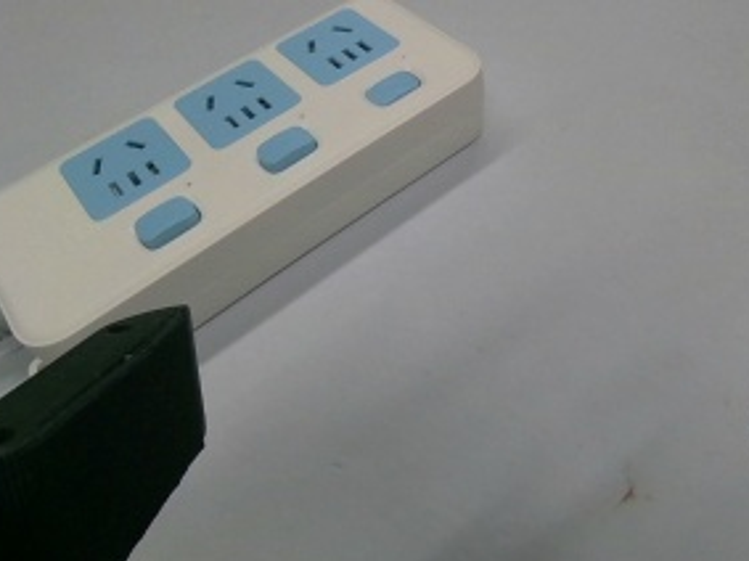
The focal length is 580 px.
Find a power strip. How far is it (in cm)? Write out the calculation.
Pixel: (228, 173)
Endpoints: (3, 309), (473, 53)
Size in pixels = sqrt((473 - 3)^2 + (309 - 53)^2) = 535 px
True size: about 16.3 cm
Distance from the camera = focal length * true size / size in pixels = 580 * 16.3 / 535 = 17.7 cm
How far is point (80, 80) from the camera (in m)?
0.258
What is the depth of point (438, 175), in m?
0.208
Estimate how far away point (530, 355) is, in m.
0.170
